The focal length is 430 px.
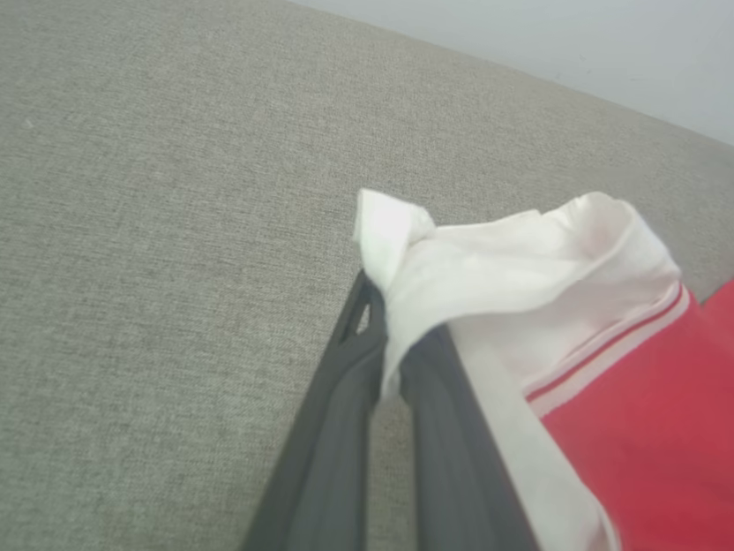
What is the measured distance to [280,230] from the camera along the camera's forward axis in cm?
21.0

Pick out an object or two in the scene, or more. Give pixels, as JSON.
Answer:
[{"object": "white sleeve", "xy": [514, 294]}]

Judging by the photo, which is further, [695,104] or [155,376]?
[695,104]

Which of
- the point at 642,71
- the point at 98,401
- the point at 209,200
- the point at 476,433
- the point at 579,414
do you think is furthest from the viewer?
the point at 642,71

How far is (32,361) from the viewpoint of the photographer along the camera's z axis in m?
0.159

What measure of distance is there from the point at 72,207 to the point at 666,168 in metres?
0.416

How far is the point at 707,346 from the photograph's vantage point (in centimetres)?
22.7

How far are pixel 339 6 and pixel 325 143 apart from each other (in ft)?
1.273

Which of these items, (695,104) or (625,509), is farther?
(695,104)

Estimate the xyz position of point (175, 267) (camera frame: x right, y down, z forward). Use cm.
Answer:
(-7.9, -0.4, 18.8)

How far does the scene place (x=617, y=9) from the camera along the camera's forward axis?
50.6 centimetres

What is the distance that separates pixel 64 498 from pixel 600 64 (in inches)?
27.58

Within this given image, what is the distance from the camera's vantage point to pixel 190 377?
16.7 cm

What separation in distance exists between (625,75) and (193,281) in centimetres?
65.5

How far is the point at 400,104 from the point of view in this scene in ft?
0.987

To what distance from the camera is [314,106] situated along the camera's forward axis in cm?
27.4

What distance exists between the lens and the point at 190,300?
0.181 m

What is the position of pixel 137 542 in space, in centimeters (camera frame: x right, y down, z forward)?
(-7.0, 8.1, 14.2)
